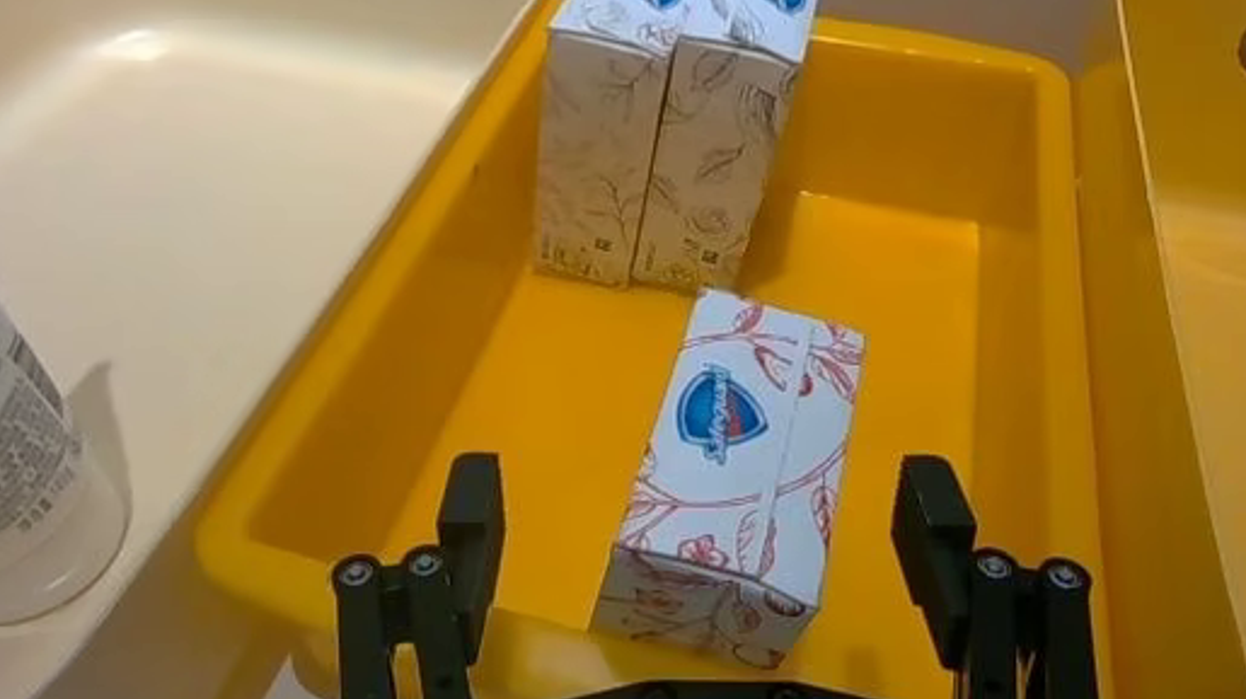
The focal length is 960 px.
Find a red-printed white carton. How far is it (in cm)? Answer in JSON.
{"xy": [731, 468], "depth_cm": 16.4}
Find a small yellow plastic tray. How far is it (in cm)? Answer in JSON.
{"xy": [915, 260], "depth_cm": 34.7}
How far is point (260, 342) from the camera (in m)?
0.323
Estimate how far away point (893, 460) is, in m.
0.289
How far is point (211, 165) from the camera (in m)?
0.383
